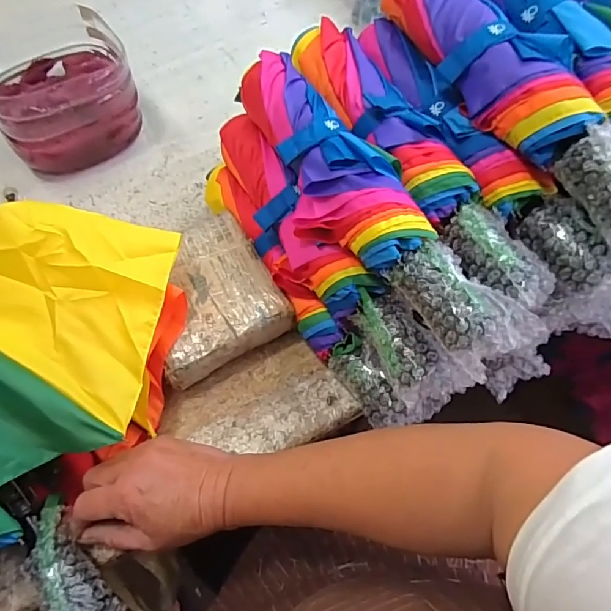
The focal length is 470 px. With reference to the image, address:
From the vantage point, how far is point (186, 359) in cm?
38.8

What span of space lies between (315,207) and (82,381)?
220 mm

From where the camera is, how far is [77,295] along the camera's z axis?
1.215ft

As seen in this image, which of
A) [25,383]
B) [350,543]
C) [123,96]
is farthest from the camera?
[123,96]

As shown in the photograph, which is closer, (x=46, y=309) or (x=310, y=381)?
(x=46, y=309)

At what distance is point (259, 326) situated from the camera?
1.322ft

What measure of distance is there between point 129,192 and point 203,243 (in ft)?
0.528

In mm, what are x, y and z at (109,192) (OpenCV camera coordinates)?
(-226, -129, 535)

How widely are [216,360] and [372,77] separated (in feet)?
0.897

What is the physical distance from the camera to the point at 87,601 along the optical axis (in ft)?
1.008

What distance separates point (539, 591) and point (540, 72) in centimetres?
31.8

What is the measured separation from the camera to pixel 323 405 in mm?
415

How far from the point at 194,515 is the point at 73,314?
182 mm

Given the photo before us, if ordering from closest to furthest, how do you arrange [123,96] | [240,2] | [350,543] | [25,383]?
[25,383]
[350,543]
[123,96]
[240,2]

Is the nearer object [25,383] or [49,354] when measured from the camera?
[25,383]

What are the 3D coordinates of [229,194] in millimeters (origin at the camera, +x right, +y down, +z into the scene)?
(-76, -110, 469)

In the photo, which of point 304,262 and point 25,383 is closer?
point 25,383

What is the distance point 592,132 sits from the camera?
0.313 metres

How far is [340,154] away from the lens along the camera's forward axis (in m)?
0.344

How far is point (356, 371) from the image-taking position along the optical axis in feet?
1.284

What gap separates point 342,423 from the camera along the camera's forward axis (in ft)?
1.340

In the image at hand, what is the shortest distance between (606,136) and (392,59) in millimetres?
197

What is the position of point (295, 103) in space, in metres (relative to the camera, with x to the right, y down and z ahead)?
(-0.009, -0.162, 0.385)
